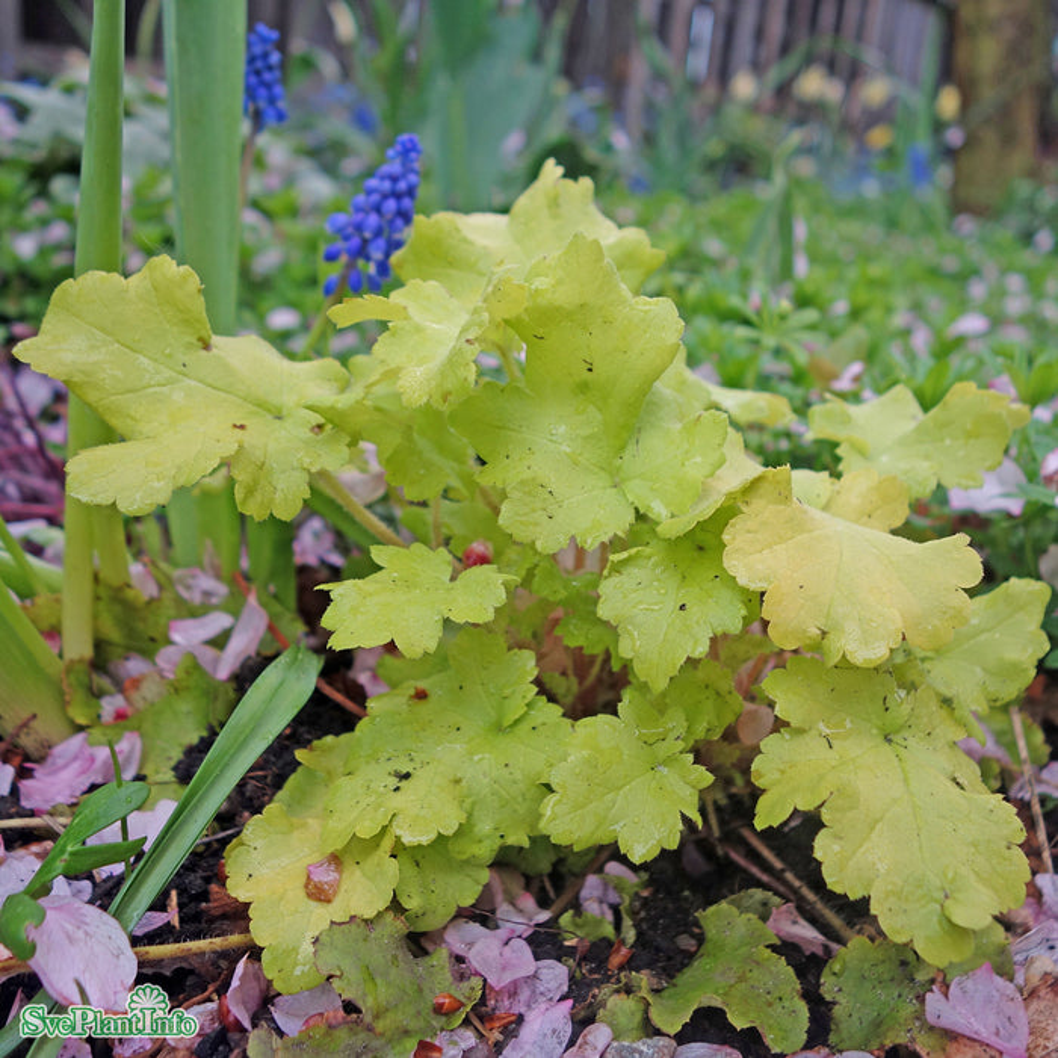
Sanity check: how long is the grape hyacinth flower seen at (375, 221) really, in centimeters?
4.8 centimeters.
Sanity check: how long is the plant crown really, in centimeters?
22.5 centimeters.
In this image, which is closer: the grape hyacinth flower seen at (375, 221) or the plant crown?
The plant crown.
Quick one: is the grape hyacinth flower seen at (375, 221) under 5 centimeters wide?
Yes.
